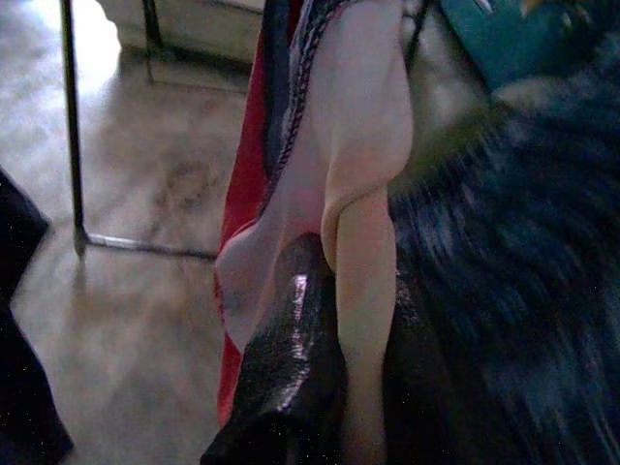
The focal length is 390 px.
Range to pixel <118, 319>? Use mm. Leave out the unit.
679

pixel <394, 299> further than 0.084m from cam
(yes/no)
No.

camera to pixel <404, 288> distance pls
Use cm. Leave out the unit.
6.4

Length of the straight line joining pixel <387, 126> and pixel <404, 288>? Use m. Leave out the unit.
0.026

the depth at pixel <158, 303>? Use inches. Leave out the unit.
28.2

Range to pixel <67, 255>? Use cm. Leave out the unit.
73.0

